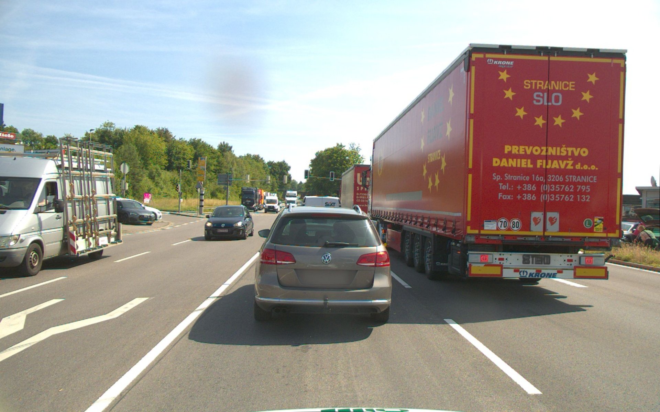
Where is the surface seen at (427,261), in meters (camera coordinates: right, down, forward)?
(2.02, 1.24, 12.27)

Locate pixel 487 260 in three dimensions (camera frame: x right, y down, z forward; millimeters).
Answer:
(2487, 895, 9044)

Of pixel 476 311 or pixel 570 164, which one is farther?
pixel 570 164

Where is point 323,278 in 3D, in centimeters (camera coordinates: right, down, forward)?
(-13, 83, 637)

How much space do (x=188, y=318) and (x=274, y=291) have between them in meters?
1.55

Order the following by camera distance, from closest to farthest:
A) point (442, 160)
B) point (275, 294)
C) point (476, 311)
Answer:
point (275, 294)
point (476, 311)
point (442, 160)

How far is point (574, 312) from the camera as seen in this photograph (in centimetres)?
835

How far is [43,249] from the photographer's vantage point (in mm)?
11962

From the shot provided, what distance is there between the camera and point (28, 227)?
11.6m

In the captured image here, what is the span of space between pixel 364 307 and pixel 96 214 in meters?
10.4

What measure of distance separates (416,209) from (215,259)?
5755 mm

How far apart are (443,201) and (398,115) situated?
591cm

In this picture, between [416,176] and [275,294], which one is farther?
[416,176]

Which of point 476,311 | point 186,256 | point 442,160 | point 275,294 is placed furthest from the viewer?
point 186,256

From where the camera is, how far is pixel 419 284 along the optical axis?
10904mm

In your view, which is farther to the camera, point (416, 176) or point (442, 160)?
point (416, 176)

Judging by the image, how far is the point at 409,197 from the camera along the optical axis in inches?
557

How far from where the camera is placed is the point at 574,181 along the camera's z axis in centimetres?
889

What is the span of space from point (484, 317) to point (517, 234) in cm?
167

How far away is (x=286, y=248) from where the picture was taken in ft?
21.2

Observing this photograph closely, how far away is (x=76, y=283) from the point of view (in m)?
10.6

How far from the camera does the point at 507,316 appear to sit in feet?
26.0

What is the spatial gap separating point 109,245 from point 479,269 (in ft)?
34.1
